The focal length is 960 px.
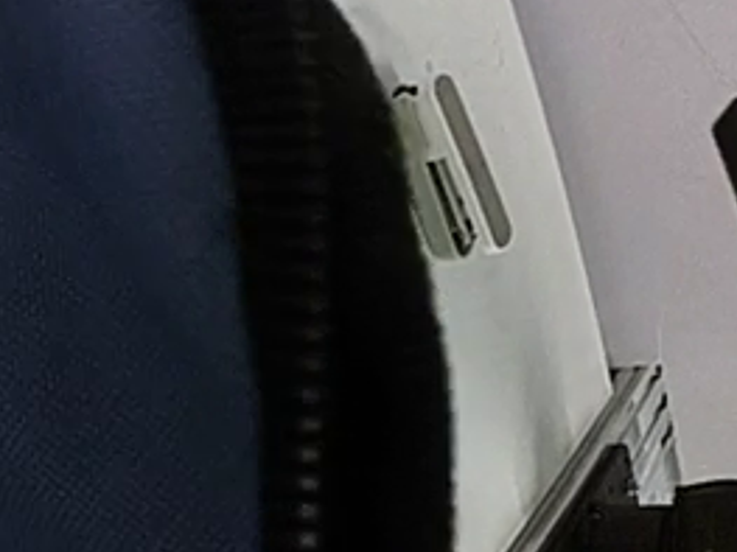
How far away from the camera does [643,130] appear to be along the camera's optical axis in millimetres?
718

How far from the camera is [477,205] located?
52.3 centimetres

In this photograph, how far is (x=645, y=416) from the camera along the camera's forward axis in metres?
0.771

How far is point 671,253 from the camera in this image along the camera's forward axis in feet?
2.434

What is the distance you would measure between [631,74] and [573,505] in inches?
12.75

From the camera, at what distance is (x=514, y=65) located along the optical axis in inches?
26.84

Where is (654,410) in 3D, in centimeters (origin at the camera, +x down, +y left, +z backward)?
(11.4, -24.5, -78.9)

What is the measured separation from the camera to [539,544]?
1.968ft

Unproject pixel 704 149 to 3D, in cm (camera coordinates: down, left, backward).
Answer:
(-9.5, -25.8, -69.8)

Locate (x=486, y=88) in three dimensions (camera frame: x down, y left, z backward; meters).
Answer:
(-0.127, -0.081, -0.636)

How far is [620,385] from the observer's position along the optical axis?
0.776 meters

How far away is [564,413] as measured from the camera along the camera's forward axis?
26.85 inches

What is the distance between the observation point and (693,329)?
2.476 feet
